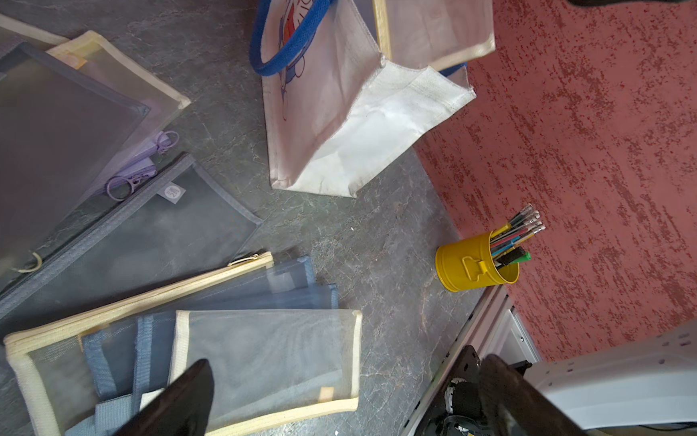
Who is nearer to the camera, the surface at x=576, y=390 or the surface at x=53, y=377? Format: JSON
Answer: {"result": "surface at x=53, y=377"}
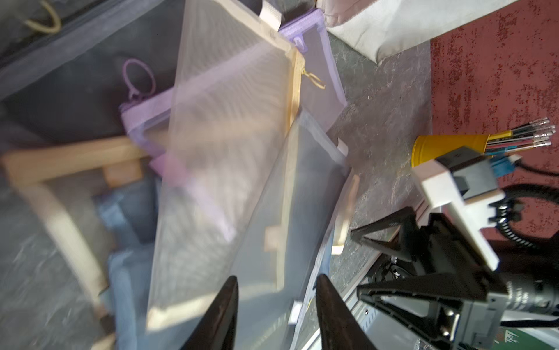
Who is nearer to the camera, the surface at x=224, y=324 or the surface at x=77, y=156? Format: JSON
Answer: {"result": "surface at x=224, y=324"}
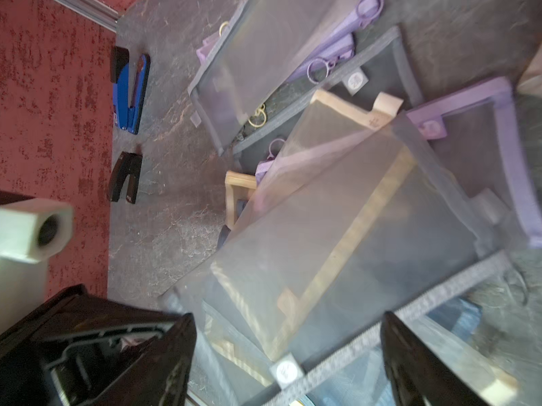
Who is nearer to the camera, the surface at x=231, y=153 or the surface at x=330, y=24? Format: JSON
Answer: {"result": "surface at x=330, y=24"}
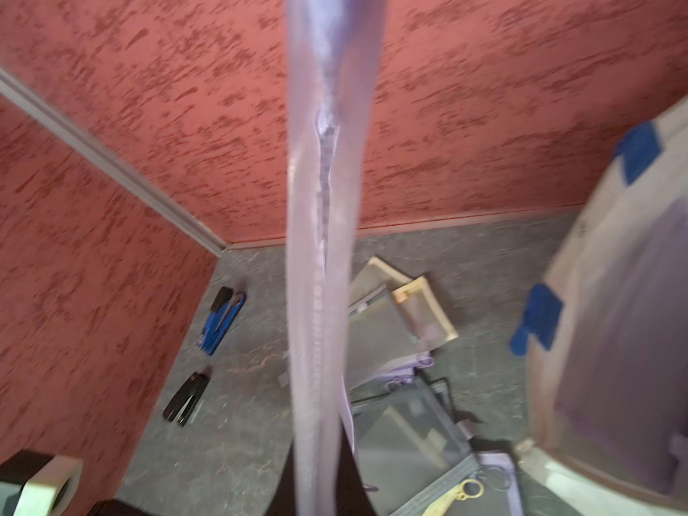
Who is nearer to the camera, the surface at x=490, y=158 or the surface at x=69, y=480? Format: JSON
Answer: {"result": "surface at x=69, y=480"}
